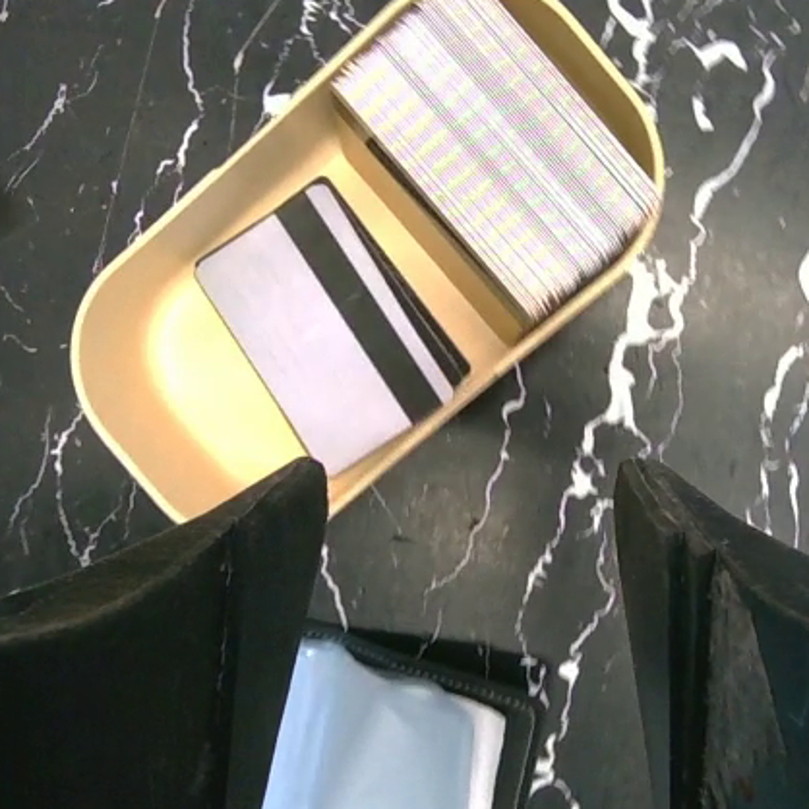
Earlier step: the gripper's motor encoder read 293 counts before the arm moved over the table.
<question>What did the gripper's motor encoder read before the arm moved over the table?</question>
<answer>293 counts</answer>
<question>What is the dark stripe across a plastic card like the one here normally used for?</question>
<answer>It normally stores data that a card reader can read when the card is swiped.</answer>
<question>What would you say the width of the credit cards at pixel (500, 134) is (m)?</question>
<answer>Probably around 0.049 m.</answer>
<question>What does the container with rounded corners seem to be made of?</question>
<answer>It seems to be made of plastic.</answer>
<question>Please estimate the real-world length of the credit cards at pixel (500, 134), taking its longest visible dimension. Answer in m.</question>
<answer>0.087 m.</answer>
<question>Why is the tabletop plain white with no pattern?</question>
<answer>The tabletop isn't plain white; it is black with white marble-like veins.</answer>
